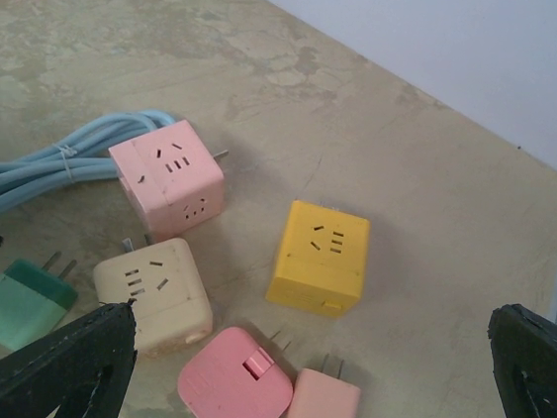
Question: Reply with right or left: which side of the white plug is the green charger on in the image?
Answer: left

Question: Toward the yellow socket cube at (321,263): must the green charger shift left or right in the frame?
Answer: right

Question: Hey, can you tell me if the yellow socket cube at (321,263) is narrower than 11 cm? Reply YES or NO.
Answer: YES

